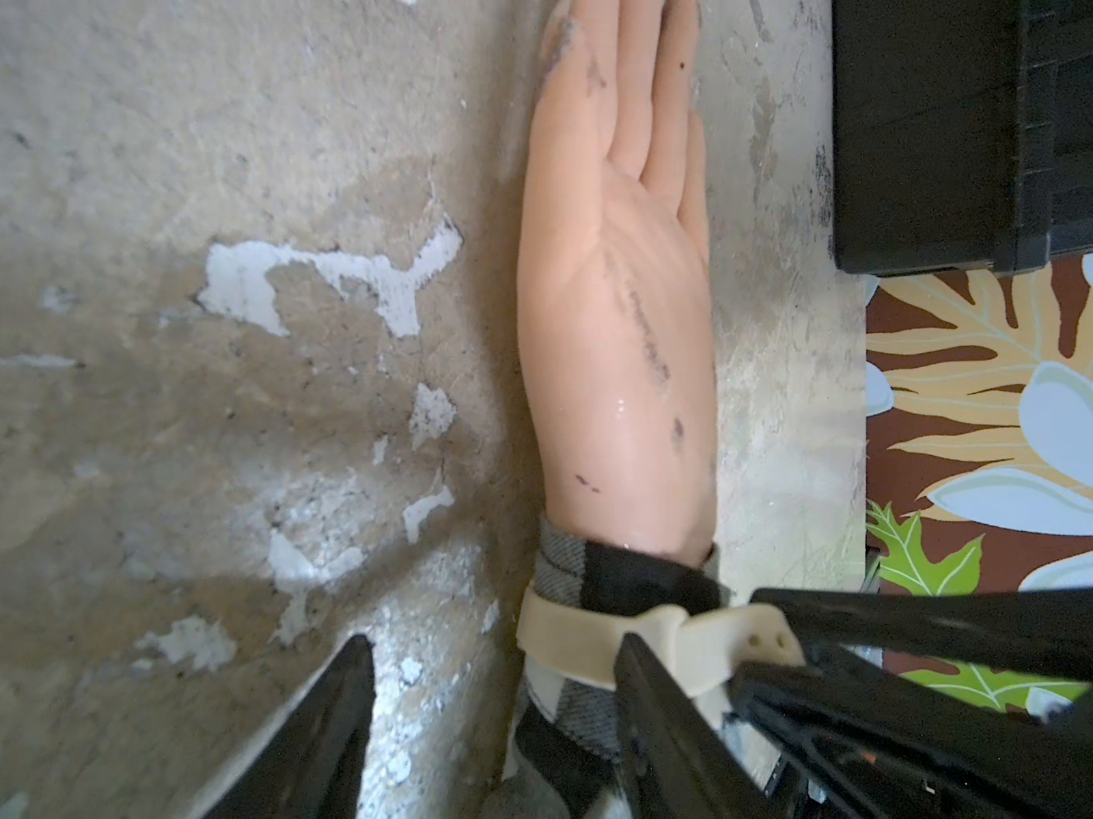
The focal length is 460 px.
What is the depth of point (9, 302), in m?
0.068
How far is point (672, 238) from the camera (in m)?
0.142
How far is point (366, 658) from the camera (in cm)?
8.9
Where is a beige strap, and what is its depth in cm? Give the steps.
Position in the image: (570, 638)
Edges: (516, 634), (803, 656)
Apparent size = √((803 − 516)² + (656 − 634)²) = 288 px
Actual size ≈ 6.6 cm
Distance from the camera = focal length × actual size ÷ apparent size = 460 × 6.6 ÷ 288 = 10.5 cm
